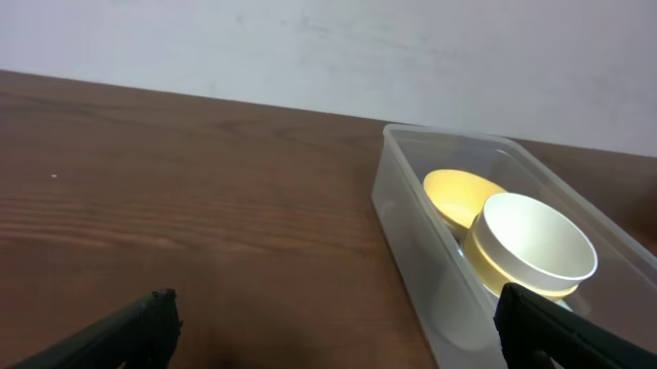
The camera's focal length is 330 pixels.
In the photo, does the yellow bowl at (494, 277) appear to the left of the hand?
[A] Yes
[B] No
[B]
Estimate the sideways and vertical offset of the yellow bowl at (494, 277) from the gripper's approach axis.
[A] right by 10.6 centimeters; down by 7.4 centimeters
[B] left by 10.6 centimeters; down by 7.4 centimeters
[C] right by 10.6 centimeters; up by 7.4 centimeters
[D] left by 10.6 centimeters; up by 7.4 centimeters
[A]
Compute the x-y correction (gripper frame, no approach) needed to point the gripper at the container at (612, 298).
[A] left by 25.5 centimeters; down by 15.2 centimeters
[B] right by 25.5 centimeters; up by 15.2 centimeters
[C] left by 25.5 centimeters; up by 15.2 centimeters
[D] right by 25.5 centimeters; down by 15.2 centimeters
[D]
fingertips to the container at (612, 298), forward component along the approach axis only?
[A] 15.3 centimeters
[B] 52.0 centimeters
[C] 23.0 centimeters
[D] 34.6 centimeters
[A]
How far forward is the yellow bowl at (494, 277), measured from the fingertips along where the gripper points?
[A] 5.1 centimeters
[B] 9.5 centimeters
[B]
